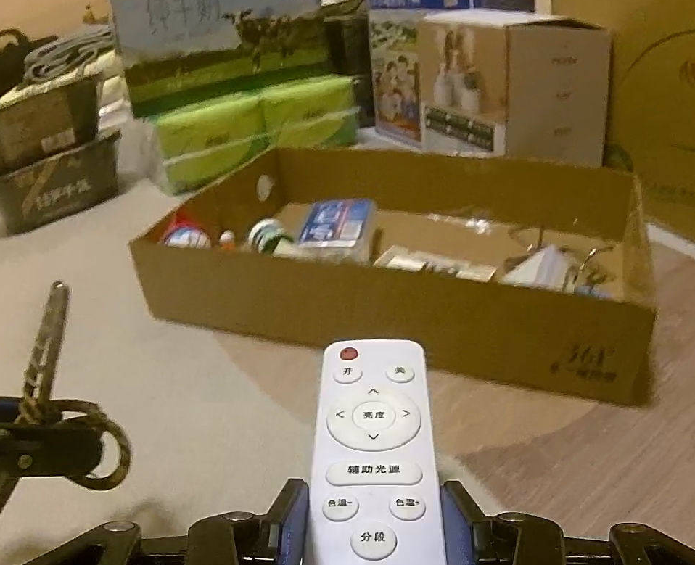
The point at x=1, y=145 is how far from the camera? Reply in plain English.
The point at x=1, y=145 sits about 56.4 cm away.
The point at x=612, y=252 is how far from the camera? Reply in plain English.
The point at x=612, y=252 sits about 41.4 cm away.
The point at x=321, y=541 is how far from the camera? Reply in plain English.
The point at x=321, y=541 sits about 12.3 cm away.
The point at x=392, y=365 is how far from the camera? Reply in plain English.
The point at x=392, y=365 sits about 17.7 cm away.
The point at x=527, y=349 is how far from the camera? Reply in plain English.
The point at x=527, y=349 sits about 27.5 cm away.
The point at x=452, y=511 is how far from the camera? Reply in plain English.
The point at x=452, y=511 sits about 11.4 cm away.
